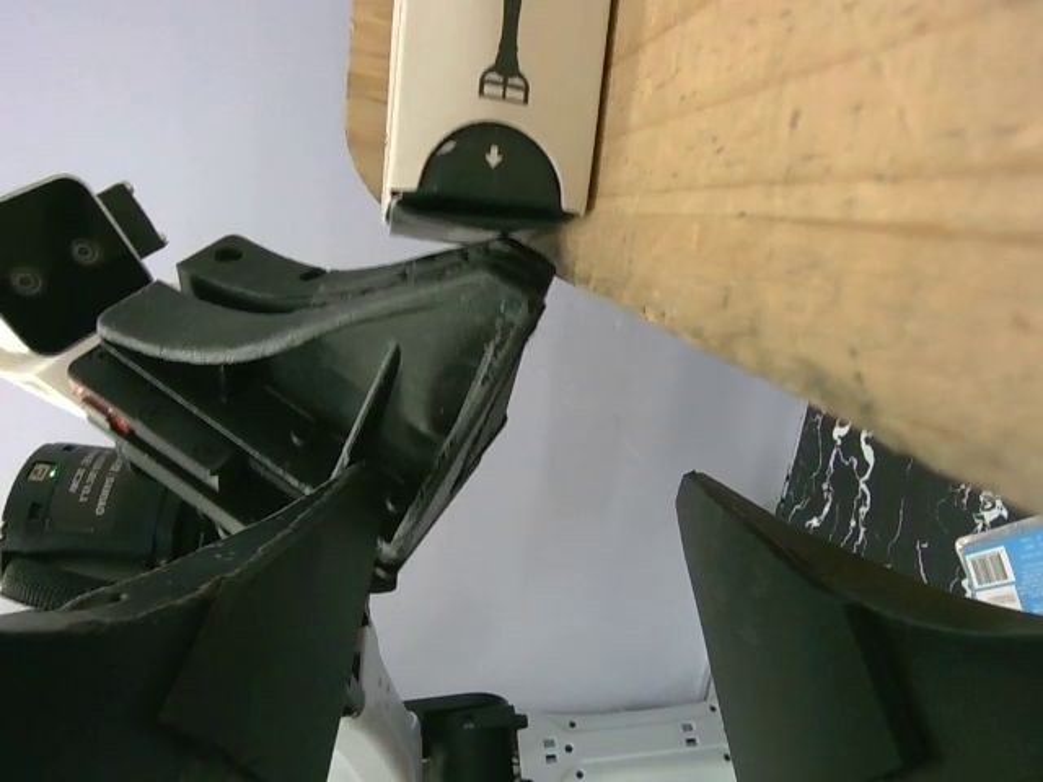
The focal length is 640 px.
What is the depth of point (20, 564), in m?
0.208
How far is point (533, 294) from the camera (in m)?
0.114
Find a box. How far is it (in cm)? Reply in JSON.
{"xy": [494, 93], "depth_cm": 9.7}
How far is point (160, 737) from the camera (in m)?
0.066
